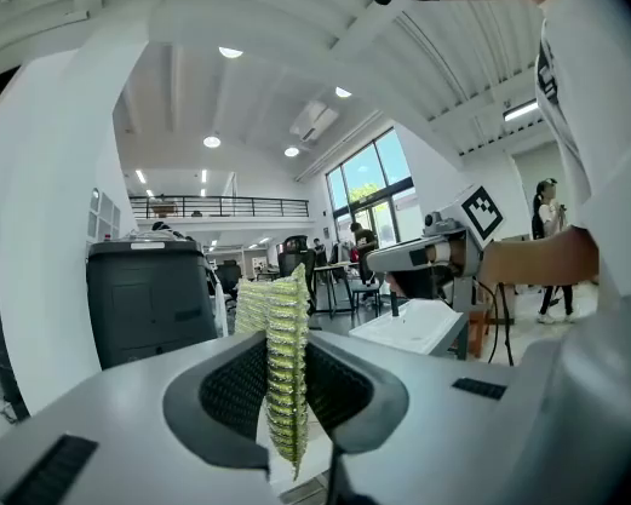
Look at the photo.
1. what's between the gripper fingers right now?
The gripper is holding a shiny yellow-green item with a ridged, crinkled surface.
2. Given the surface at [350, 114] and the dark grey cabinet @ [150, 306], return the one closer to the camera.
dark grey cabinet @ [150, 306]
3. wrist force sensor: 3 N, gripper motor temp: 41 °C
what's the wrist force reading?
The wrist force sensor reads 3 N.
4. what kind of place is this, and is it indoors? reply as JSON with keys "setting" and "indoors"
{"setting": "open workspace or lab", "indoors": true}
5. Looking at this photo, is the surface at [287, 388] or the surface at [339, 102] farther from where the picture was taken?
surface at [339, 102]
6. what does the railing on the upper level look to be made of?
The railing looks like it's made of dark metal.
